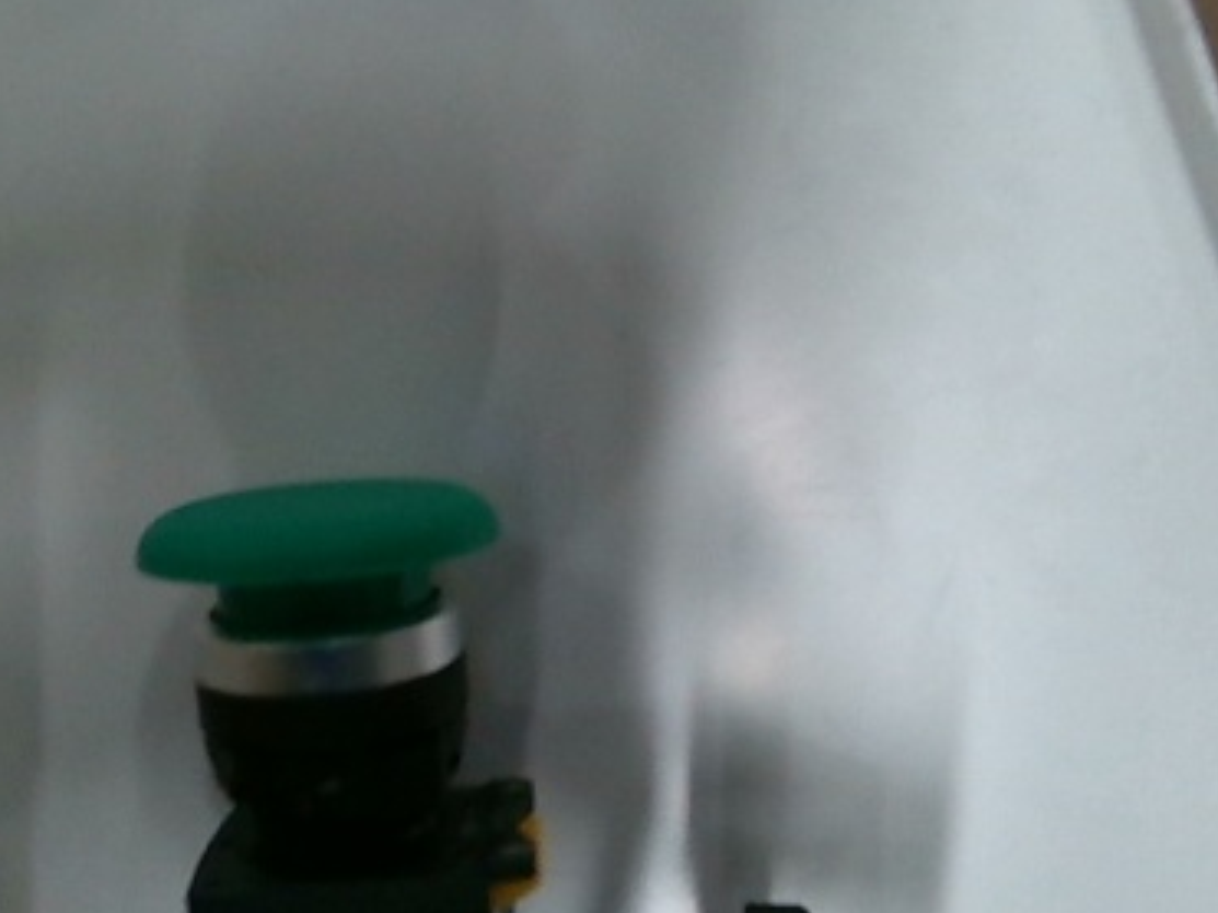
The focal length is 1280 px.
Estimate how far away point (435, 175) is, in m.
0.16
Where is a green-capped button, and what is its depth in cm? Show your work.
Position in the image: (300, 556)
Edge pixels: (146, 571), (483, 547)
Size in pixels = √((483 - 146)² + (571 - 547)²) = 338 px
Physical size ≈ 3.6 cm
Depth = focal length × physical size / size in pixels = 1280 × 3.6 / 338 = 13.6 cm
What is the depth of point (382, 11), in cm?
15.8
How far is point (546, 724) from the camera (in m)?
0.16
